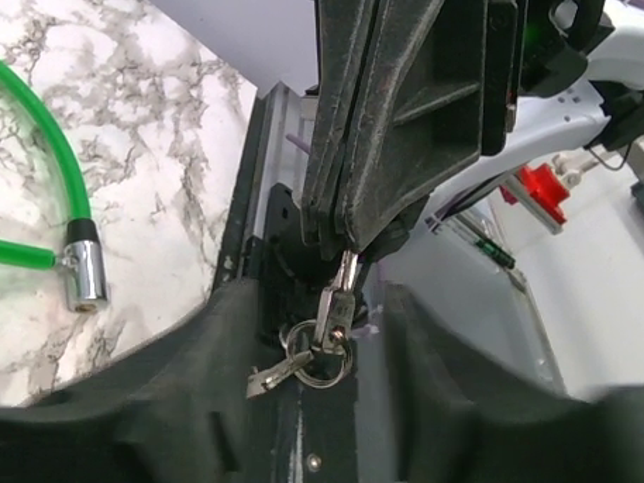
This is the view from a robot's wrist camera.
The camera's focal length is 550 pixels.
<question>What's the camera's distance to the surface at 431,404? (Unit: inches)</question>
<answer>Roughly 2.8 inches.</answer>
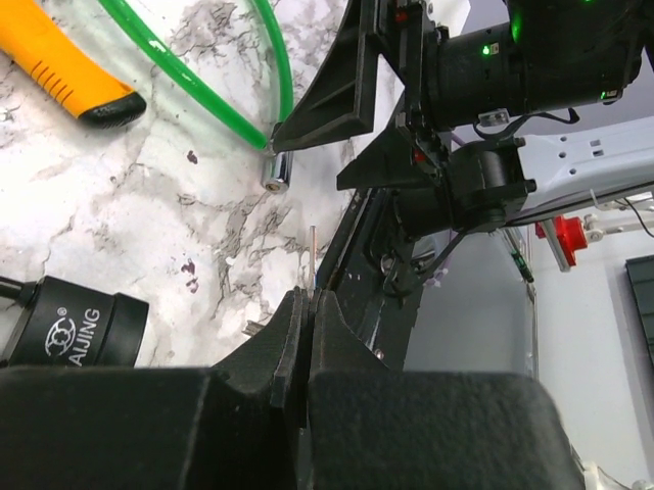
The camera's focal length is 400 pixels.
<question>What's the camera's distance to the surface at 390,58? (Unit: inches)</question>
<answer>Roughly 9.9 inches.</answer>
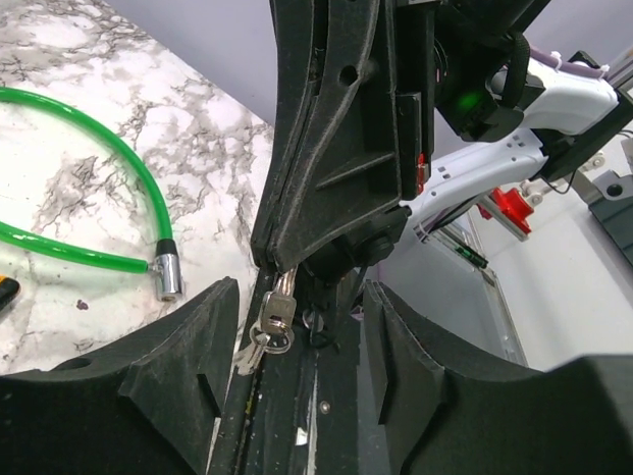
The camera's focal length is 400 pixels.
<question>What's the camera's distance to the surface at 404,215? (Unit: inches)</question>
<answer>Roughly 16.9 inches.</answer>
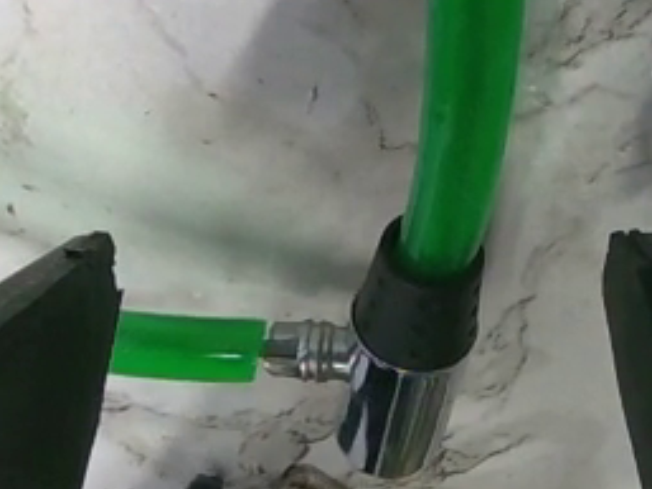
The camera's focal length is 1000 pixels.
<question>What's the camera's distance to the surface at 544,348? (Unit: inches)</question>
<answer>Roughly 7.4 inches.</answer>
